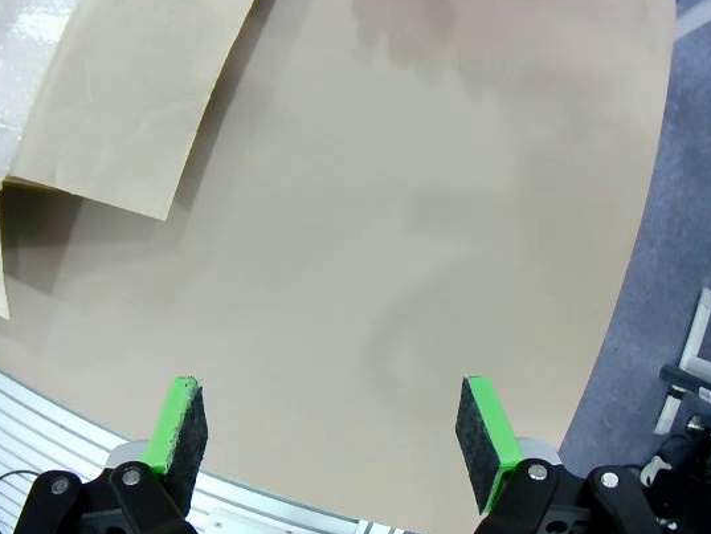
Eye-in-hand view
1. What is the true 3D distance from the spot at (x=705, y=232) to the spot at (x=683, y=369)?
45.5 centimeters.
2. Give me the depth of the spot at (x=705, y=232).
128.0 centimeters.
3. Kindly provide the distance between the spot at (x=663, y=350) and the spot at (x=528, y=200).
128.5 centimeters.
